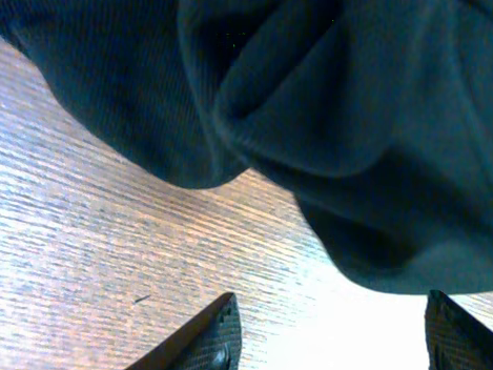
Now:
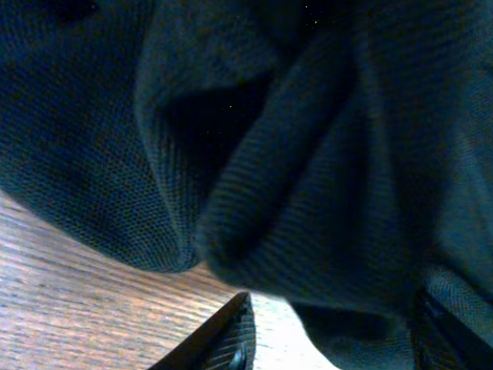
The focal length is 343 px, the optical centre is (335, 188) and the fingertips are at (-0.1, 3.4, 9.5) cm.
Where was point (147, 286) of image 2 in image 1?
[185, 214]
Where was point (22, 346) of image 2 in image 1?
[90, 260]
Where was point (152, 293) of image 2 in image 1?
[190, 220]
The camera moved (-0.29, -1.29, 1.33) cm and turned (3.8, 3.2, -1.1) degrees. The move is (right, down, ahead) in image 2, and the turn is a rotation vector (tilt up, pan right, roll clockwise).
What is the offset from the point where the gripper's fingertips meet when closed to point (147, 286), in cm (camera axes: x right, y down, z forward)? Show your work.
Match in image 1: (185, 214)
Lens distortion: small
Corrected for the turn = (185, 214) rotated by (-3.8, -3.2, 1.1) degrees = (160, 235)
Shift in y = 235 - 286 = -51 px
Pixels from centre = 235 - 188 = 47 px
Depth = (focal length * move down - pixels from centre * move ahead) / shift = (343 * (-1.29) - 47 * 1.33) / (-51) = (-442.47 - 62.51) / (-51) = -504.98 / (-51) = 9.9 cm
Right of the camera = (x - centre x) * depth / focal length = (147 - 335) * 9.9 / 343 = -5.4 cm
Down from the camera = (y - centre y) * depth / focal length = (286 - 188) * 9.9 / 343 = 2.8 cm
From the fingertips = (right, down, depth) - fingertips = (-5.4, 2.8, 9.9) - (-0.1, 3.4, 9.5) = (-5.3, -0.6, 0.4) cm
Is that point where the fingertips would close? no
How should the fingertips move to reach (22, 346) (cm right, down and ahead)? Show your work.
Match in image 1: (90, 260)
Lens distortion: small
Corrected for the turn = (90, 260) rotated by (-3.8, -3.2, 1.1) degrees = (54, 283)
Shift in y = 283 - 346 = -63 px
Pixels from centre = 283 - 188 = 95 px
Depth = (focal length * move down - pixels from centre * move ahead) / shift = (343 * (-1.29) - 95 * 1.33) / (-63) = (-442.47 - 126.35) / (-63) = -568.82 / (-63) = 9.0 cm
Right of the camera = (x - centre x) * depth / focal length = (22 - 335) * 9.0 / 343 = -8.2 cm
Down from the camera = (y - centre y) * depth / focal length = (346 - 188) * 9.0 / 343 = 4.1 cm
From the fingertips = (right, down, depth) - fingertips = (-8.2, 4.1, 9.0) - (-0.1, 3.4, 9.5) = (-8.1, 0.7, -0.5) cm
Is that point where the fingertips would close? no
